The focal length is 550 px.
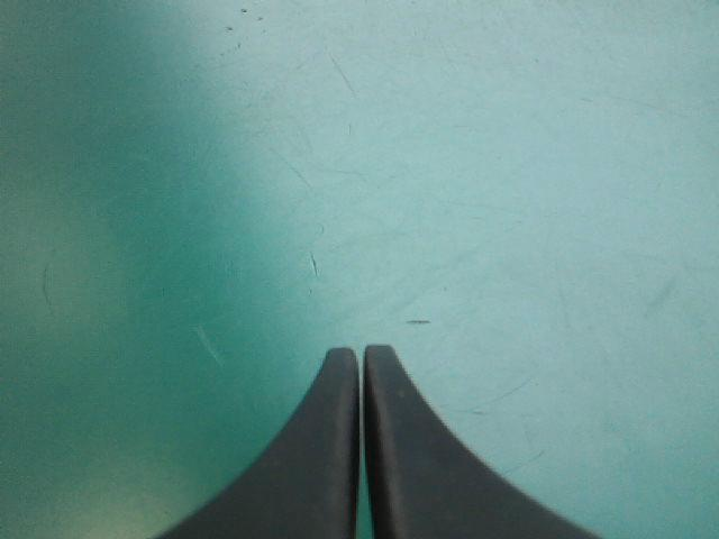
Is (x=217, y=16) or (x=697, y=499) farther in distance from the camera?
(x=217, y=16)

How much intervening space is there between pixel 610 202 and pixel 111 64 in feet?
0.81

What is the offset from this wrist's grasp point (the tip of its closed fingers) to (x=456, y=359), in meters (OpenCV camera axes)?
(0.038, 0.015, 0.100)

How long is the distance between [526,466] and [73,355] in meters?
0.18

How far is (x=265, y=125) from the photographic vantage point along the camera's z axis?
0.27 metres

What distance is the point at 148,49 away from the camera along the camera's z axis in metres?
0.28

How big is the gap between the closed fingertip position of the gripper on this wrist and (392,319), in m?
0.11

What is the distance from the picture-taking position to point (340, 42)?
281 millimetres

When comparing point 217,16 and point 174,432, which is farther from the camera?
point 217,16

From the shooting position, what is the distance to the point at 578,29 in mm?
277

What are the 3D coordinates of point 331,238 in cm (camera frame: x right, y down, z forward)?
(-1.0, -0.2, 24.1)

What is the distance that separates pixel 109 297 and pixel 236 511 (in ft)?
0.64

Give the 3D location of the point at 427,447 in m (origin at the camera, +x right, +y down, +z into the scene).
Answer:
(0.010, 0.029, 0.078)

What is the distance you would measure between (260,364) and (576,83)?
0.19 metres

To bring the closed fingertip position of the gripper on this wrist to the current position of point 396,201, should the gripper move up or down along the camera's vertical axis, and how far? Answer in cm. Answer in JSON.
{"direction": "up", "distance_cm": 5.0}

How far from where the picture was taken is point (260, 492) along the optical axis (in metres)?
0.07

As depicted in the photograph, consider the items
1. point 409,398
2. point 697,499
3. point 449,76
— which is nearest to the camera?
point 409,398

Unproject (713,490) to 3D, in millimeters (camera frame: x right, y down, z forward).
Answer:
(128, 88, 199)

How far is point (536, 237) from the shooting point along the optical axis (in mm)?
237

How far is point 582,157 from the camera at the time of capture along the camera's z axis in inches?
9.85

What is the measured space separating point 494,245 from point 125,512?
17.6 cm

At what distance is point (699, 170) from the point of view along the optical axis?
0.24 metres

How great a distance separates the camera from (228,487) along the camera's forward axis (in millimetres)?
69

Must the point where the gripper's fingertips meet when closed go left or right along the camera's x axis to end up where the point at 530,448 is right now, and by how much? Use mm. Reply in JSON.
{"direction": "right", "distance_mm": 63}

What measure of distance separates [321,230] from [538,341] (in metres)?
0.10

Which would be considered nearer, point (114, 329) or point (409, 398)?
point (409, 398)

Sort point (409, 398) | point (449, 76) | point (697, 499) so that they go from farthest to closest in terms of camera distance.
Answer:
point (449, 76) → point (697, 499) → point (409, 398)
